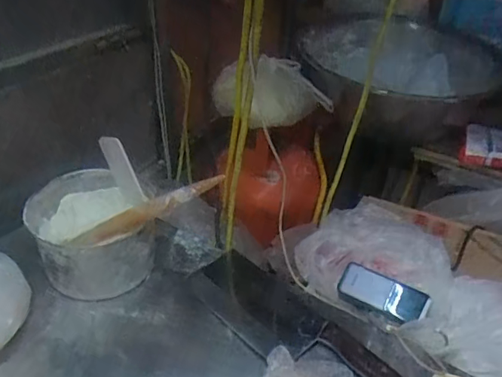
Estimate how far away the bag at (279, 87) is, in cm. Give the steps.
Edge pixels: (215, 108), (310, 82)
Physical size parallel to the image plane ≈ 21.3 cm
Apparent size = √((310 − 215)² + (108 − 82)²) = 98 px
Focal length ≈ 480 px
Distance = focal length × physical size ÷ apparent size = 480 × 21.3 ÷ 98 = 104.3 cm
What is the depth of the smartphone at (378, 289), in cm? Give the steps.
Edge pixels: (340, 278), (425, 315)
Physical size parallel to the image plane ≈ 13.9 cm
Apparent size = √((425 − 340)² + (315 − 278)²) = 93 px
Distance = focal length × physical size ÷ apparent size = 480 × 13.9 ÷ 93 = 71.7 cm
